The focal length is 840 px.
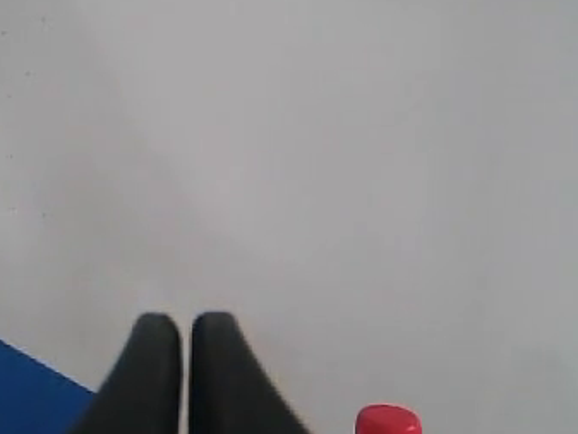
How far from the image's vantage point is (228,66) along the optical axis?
62.7 centimetres

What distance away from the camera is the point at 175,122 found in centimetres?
64.2

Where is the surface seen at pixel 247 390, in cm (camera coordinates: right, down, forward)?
(-0.5, 1.9, 9.5)

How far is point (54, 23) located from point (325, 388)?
0.36m

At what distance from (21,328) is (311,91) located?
1.032 feet

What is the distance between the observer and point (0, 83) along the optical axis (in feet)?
2.13

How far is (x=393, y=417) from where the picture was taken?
436 mm

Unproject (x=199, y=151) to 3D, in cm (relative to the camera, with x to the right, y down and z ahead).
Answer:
(-6.9, -5.0, 64.7)

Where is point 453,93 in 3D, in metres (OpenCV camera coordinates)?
(0.117, -0.089, 0.615)

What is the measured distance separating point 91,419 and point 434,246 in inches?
22.71

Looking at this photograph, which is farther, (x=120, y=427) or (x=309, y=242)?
(x=309, y=242)

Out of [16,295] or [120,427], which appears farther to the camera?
[16,295]

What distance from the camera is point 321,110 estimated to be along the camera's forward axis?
2.061ft

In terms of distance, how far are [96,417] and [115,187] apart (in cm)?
59.0

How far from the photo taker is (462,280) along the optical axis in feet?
2.14

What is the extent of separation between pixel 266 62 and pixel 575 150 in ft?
0.74

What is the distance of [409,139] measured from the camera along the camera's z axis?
0.63 metres

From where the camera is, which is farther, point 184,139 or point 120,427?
point 184,139

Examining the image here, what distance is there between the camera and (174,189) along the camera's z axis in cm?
65.8

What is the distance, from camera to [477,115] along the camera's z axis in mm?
617

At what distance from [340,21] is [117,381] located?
1.782ft
